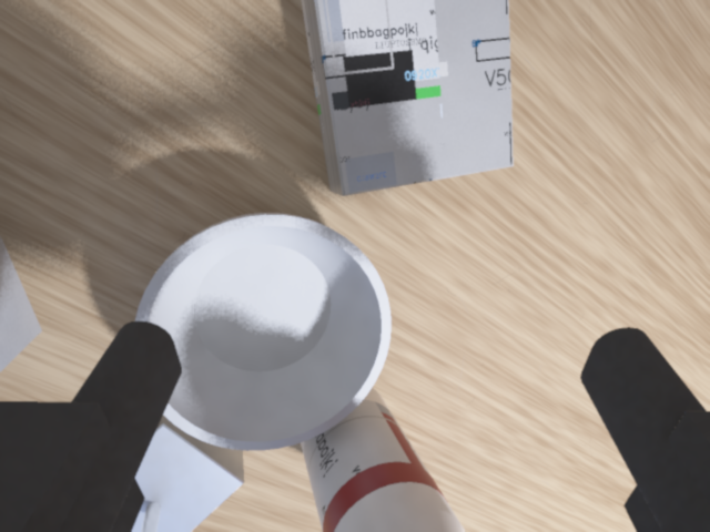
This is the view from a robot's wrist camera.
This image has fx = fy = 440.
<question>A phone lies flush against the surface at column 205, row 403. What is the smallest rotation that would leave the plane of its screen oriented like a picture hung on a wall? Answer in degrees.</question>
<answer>17 degrees</answer>
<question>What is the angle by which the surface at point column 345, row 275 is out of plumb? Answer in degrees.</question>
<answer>30 degrees</answer>
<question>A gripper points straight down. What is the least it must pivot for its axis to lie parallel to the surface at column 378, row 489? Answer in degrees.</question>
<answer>1 degree</answer>
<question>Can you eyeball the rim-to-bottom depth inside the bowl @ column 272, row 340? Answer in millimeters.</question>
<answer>29 mm</answer>
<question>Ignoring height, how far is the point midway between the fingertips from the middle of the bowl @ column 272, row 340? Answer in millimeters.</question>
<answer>26 mm</answer>
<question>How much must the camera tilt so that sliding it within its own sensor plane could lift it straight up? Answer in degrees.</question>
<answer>68 degrees</answer>
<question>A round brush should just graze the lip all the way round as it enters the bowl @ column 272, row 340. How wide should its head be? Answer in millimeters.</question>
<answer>77 mm</answer>
